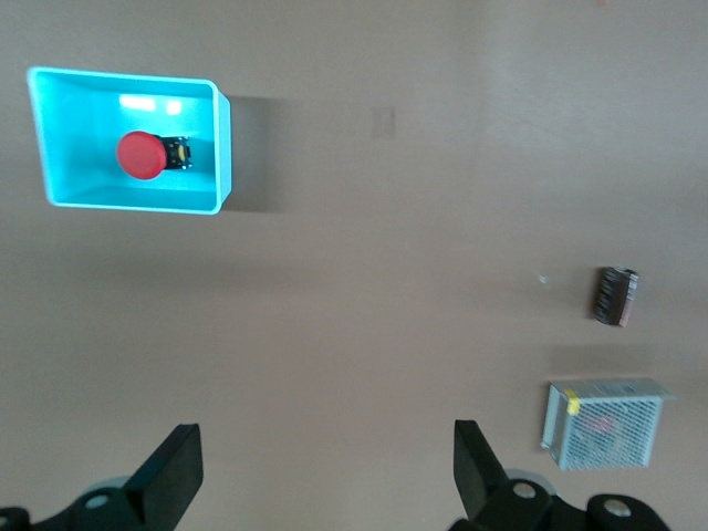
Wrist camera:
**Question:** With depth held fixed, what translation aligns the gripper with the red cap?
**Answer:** Left: 6.7 in, then up: 5.6 in

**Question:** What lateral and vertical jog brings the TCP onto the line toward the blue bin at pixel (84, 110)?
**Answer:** Left: 9.6 in, then up: 7.5 in

